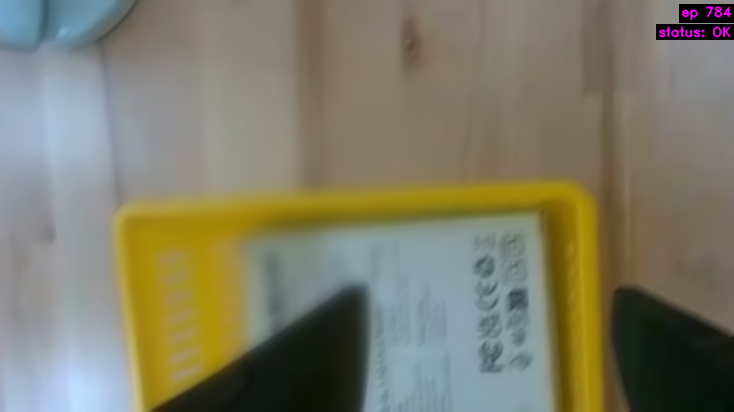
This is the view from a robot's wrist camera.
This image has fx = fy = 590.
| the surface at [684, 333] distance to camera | 7.9 cm |
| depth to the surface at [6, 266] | 30.8 cm |
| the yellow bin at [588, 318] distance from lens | 15.5 cm |
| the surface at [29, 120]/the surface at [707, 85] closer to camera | The surface at [707, 85] |
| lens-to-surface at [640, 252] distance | 18.9 cm |
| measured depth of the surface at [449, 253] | 19.6 cm |
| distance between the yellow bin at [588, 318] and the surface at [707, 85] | 8.8 cm |
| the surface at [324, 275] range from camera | 21.2 cm |
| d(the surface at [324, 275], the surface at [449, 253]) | 4.6 cm |
